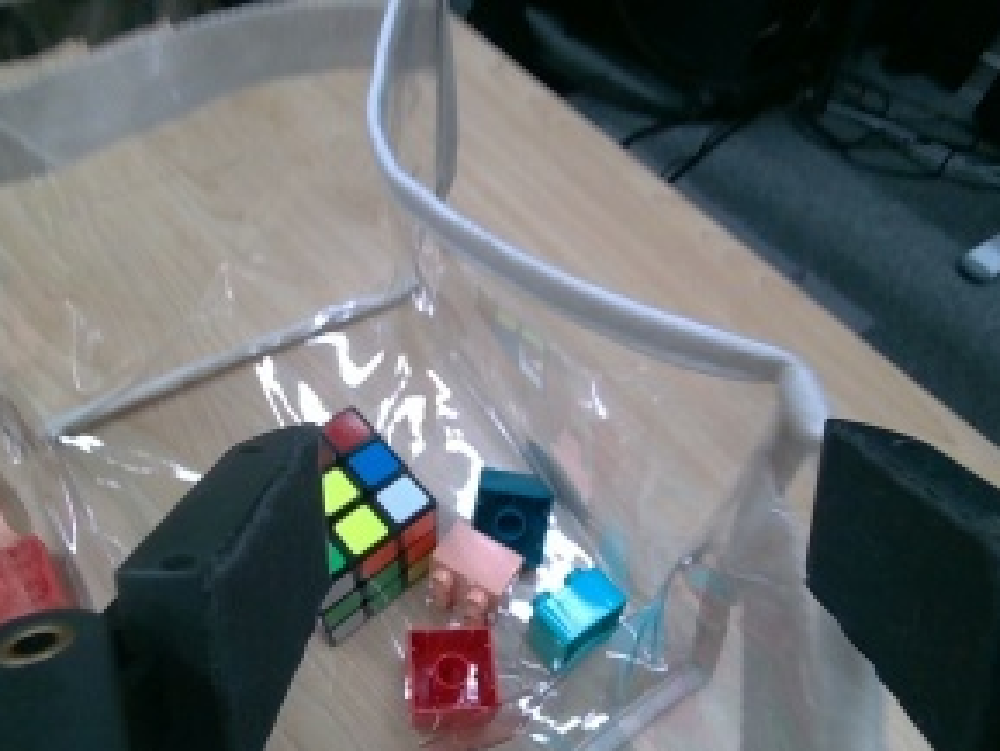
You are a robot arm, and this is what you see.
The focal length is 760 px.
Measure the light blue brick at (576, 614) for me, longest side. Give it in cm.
3.9 centimetres
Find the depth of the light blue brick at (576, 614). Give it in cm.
28.3 centimetres
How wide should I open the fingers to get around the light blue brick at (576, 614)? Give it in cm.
2.6 centimetres
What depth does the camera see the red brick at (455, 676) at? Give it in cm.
28.2 centimetres
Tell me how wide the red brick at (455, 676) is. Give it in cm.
3.4 centimetres
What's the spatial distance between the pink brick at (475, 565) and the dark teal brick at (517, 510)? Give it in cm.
3.3 centimetres
